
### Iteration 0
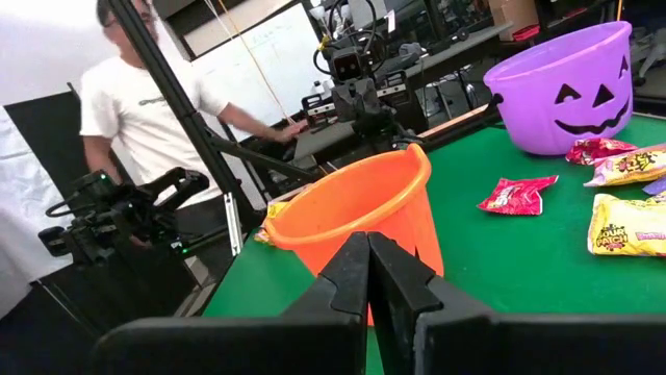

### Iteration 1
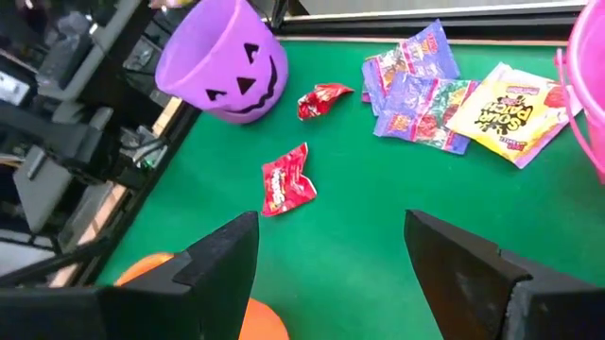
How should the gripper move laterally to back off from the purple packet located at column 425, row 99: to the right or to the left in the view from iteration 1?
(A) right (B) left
B
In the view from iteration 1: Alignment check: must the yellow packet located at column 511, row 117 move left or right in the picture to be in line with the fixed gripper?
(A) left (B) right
A
